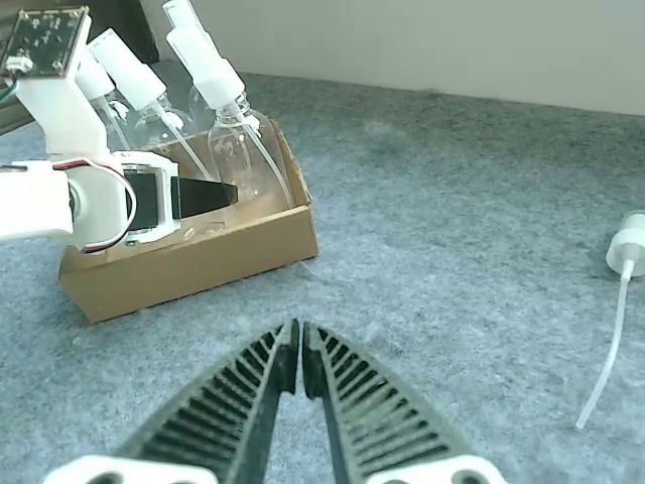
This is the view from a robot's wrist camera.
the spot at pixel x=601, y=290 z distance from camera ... 9.9 in.
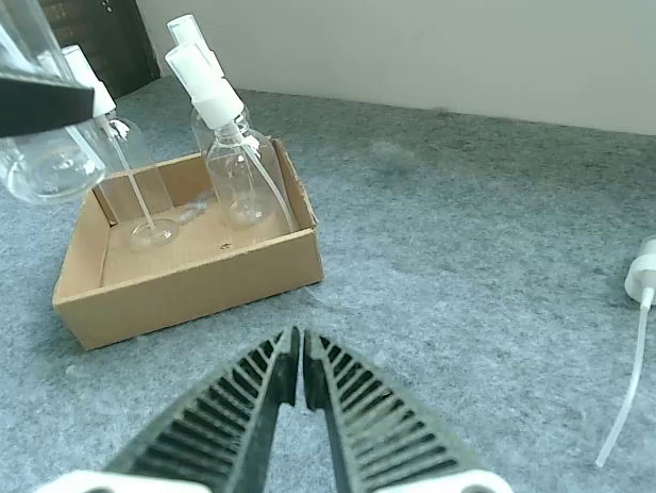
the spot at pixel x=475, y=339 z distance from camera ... 10.1 in.
